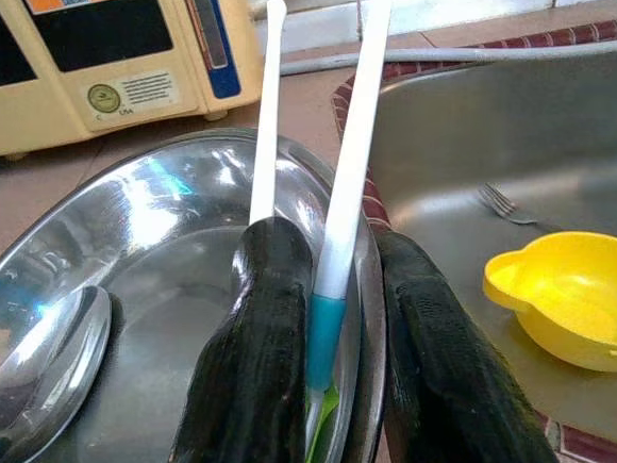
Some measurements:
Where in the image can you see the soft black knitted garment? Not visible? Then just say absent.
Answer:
absent
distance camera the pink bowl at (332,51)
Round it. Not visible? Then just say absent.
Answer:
absent
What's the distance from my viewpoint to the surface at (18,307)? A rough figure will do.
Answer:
174 mm
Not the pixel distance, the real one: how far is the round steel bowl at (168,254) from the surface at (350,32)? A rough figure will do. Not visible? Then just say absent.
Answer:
322 mm
